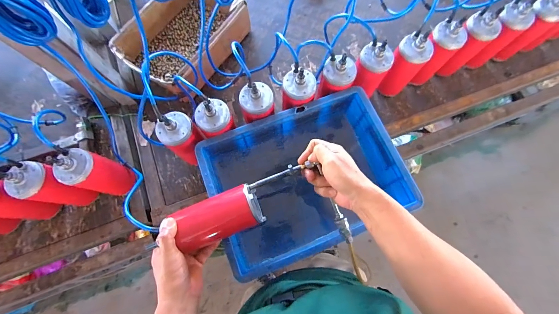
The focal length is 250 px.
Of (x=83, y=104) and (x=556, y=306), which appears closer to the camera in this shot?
(x=83, y=104)

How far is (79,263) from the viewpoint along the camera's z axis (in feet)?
2.044

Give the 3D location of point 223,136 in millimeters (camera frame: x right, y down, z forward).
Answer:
(-124, -46, 554)

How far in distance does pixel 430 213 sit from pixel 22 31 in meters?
1.706

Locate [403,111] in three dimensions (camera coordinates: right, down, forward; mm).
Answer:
(349, -127, 714)

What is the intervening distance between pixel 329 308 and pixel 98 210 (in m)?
0.621

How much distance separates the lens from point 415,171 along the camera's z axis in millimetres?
1417

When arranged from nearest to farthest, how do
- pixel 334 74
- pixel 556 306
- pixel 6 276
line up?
pixel 334 74
pixel 6 276
pixel 556 306

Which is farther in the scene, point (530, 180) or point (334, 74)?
point (530, 180)

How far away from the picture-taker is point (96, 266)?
0.621 meters

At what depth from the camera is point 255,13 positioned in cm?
82.5

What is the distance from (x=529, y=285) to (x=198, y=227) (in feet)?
6.273

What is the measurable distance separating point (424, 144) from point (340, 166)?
0.413 m

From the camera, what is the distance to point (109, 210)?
64.8 centimetres

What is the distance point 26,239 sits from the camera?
64.2 cm

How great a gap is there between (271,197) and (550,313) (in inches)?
71.45

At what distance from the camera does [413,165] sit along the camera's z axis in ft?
4.511

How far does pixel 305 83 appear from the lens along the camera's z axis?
0.555m

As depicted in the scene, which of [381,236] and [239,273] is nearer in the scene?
[381,236]

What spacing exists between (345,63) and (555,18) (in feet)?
1.755

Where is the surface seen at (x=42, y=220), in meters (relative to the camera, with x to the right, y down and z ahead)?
(-0.603, 0.162, 0.645)

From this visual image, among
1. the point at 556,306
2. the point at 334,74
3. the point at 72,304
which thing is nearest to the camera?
the point at 334,74

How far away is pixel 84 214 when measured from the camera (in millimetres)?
659
